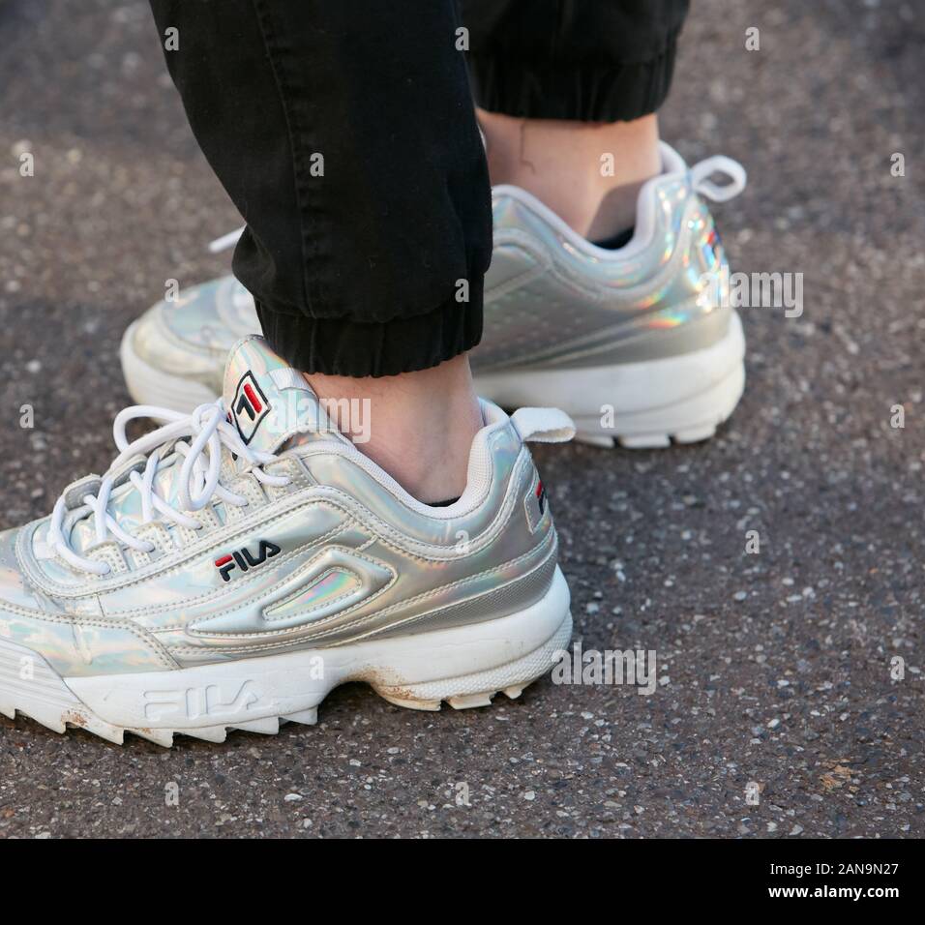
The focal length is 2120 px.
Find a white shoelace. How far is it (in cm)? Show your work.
Pixel: (151, 502)
Edges: (50, 545), (237, 432)
Apparent span = sqrt((237 - 50)^2 + (545 - 432)^2) = 218 px
Real span ≈ 9.4 cm
Depth = focal length * real span / apparent span = 2120 * 9.4 / 218 = 91.4 cm
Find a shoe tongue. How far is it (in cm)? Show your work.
Pixel: (268, 398)
Edges: (231, 348), (298, 433)
Apparent span = sqrt((298 - 231)^2 + (433 - 348)^2) = 108 px
Real span ≈ 4.5 cm
Depth = focal length * real span / apparent span = 2120 * 4.5 / 108 = 88.3 cm
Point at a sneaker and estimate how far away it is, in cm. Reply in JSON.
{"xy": [255, 574], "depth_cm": 90.2}
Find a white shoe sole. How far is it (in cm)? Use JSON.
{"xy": [251, 678], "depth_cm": 91.5}
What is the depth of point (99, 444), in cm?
112.2
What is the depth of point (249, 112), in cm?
81.4
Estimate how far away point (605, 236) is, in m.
1.084
